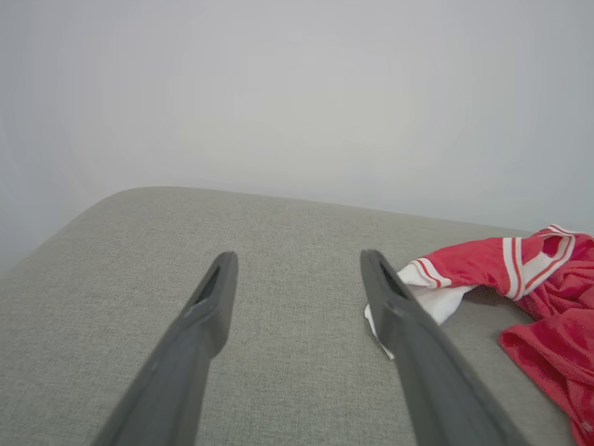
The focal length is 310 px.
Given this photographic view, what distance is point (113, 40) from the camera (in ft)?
1.510

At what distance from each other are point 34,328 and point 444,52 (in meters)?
0.636

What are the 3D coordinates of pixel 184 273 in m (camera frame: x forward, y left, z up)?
(0.300, 0.108, -0.049)

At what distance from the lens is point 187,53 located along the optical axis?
1.576ft

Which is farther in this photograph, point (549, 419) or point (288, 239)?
point (288, 239)

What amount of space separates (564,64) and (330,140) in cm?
41.3

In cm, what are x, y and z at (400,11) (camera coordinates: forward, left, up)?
(46.9, -16.3, 33.5)

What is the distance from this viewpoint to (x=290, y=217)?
0.382m

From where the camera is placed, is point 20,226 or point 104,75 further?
point 20,226

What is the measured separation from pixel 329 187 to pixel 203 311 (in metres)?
0.567

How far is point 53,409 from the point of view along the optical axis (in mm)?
199

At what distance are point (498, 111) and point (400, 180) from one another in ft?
0.682

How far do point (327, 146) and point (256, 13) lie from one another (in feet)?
0.813

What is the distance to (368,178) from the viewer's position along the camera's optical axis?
62.2cm

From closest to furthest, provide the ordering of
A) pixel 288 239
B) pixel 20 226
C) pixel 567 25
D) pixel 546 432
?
1. pixel 546 432
2. pixel 288 239
3. pixel 567 25
4. pixel 20 226

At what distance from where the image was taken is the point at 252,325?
25.6cm

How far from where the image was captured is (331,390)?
21.7 cm

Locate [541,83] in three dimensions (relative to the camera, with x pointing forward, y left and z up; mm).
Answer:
(506, -423, 240)

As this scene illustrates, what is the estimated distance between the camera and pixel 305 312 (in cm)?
26.6

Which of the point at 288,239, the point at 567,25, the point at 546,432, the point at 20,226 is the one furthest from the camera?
the point at 20,226

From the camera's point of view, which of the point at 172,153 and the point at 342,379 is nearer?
the point at 342,379

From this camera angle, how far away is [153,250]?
32.7cm

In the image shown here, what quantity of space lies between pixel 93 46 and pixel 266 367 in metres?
0.534
